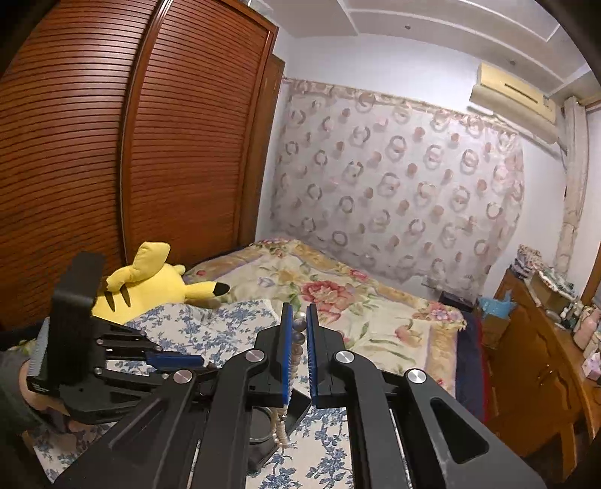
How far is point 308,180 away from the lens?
6.831ft

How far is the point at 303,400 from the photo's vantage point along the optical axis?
0.281 m

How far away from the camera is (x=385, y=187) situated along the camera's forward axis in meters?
1.793

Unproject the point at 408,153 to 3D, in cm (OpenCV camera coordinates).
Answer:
(88.9, -81.8, 161.6)

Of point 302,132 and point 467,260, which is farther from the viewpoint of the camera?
point 302,132

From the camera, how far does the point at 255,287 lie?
103.9 cm

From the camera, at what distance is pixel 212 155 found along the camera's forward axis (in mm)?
1008

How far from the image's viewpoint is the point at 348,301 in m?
1.116

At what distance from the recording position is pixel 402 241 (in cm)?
185.5

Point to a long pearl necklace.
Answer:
[299, 335]

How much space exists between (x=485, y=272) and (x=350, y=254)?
129.1 centimetres

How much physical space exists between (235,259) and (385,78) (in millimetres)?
1919

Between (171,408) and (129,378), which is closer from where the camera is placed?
(171,408)

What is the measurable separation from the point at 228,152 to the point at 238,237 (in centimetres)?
55.2

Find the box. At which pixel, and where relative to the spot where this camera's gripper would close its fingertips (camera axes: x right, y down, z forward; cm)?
[297,408], offset (-0.4, 19.1, 15.7)

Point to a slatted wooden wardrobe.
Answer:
[94, 151]

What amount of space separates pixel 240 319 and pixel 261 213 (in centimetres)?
178.3

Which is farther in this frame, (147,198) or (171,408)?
(147,198)

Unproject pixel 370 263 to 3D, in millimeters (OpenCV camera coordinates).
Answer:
(645, 83, 2044)

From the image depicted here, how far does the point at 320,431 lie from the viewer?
27.6cm
